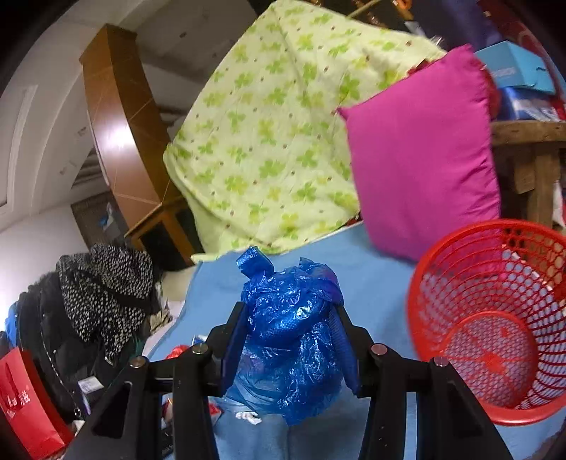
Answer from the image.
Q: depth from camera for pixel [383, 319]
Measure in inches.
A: Estimated at 12.6 inches.
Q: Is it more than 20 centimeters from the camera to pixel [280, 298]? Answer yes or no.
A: No
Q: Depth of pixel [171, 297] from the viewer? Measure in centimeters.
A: Close to 89.9 centimeters.
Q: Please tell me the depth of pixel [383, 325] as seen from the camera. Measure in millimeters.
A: 309 millimeters, roughly.
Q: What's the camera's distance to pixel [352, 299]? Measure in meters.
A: I'd estimate 0.399 meters.
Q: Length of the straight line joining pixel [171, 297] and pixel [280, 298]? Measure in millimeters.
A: They're about 966 millimeters apart.
